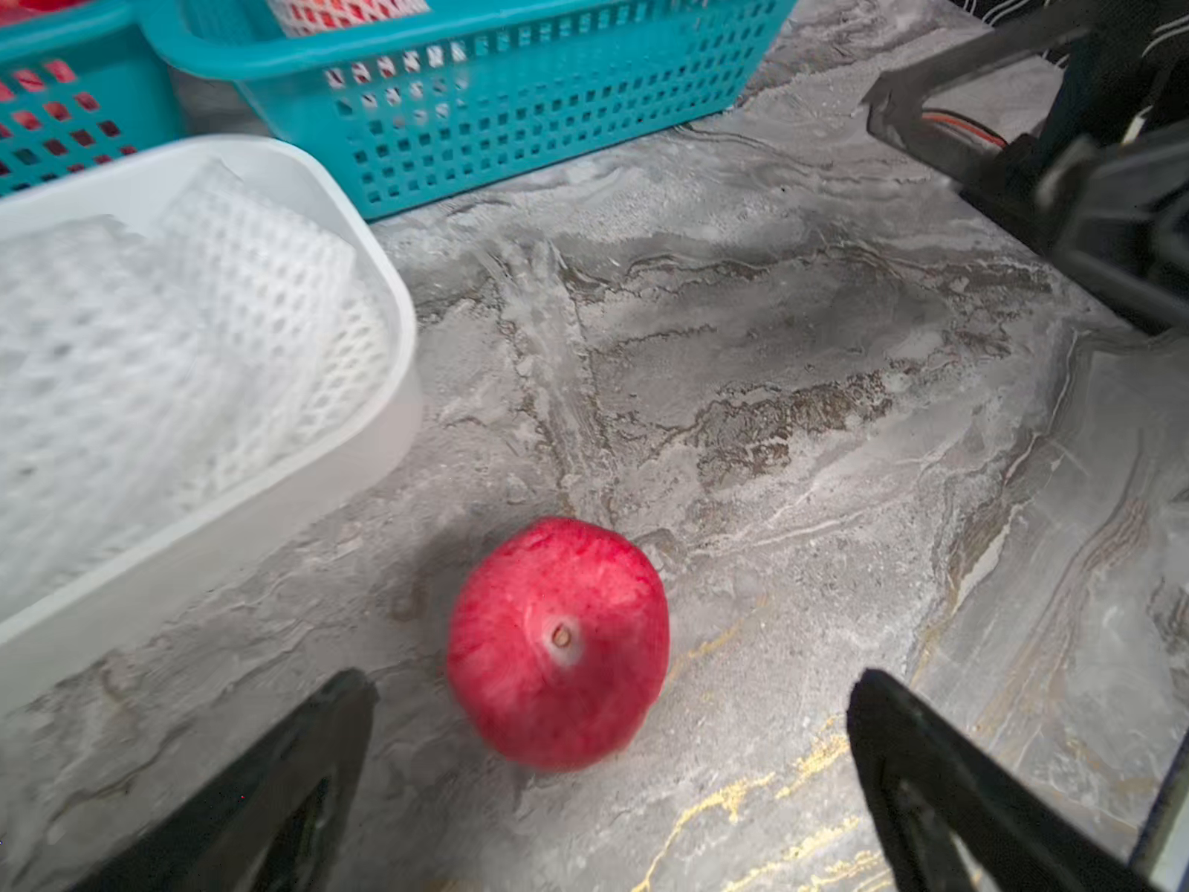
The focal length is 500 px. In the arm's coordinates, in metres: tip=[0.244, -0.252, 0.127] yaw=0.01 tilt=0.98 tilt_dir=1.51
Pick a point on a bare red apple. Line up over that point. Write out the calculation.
Bare red apple: pixel (559, 641)
Going straight down, the gripper lands at: (597, 709)
Gap right in the image ≈ -0.012 m
Gap up in the image ≈ 0.016 m
Image right, in the arm's axes = (cos(yaw), sin(yaw)) = (cos(0.01), sin(0.01)) = (1.000, 0.010)
Image up, in the arm's axes = (-sin(yaw), cos(yaw)) = (-0.010, 1.000)
Move = gap right * image right + gap up * image up = -0.012 * (1.000, 0.010) + 0.016 * (-0.010, 1.000) = (-0.012, 0.016) m
New position = tip + move = (0.244, -0.252) + (-0.012, 0.016) = (0.232, -0.236) m
Distance to move = sqrt((-0.012)^2 + 0.016^2) = 0.02000 m
Lined up before moving (within 0.02 m)? 0.02000 >= 0.02, so no
